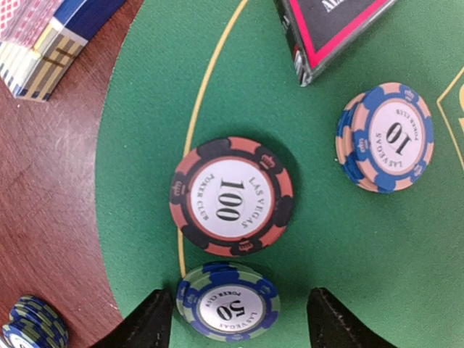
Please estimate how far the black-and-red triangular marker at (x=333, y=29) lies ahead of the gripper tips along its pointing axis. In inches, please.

Something like 0.8 inches.

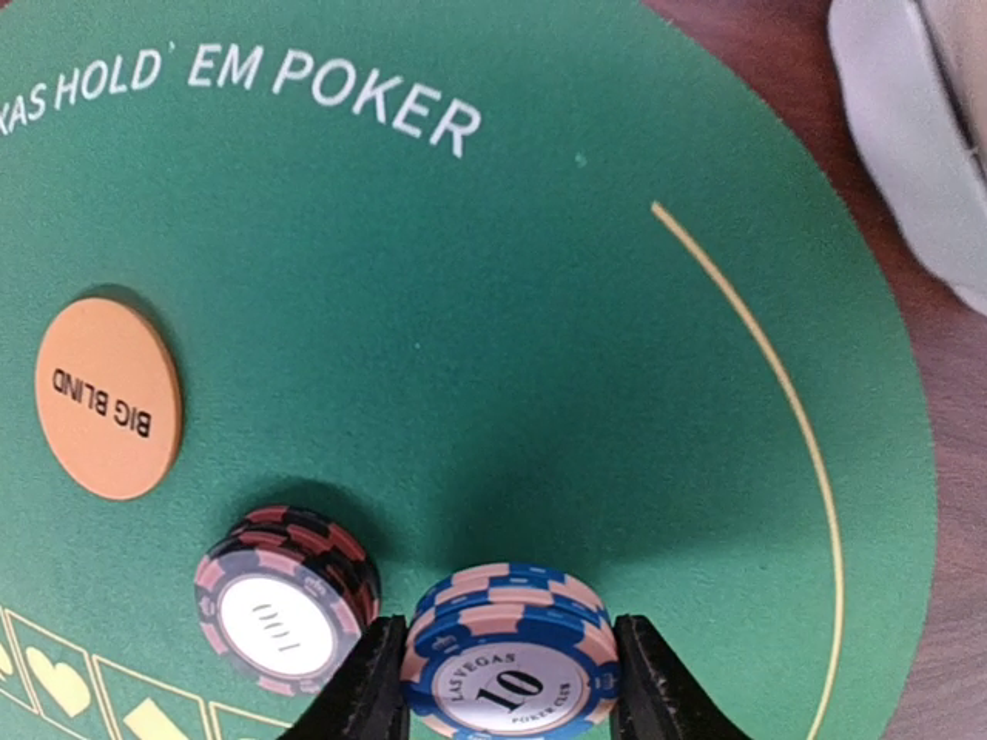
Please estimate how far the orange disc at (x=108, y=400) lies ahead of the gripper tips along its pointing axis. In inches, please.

Something like 1.0 inches.

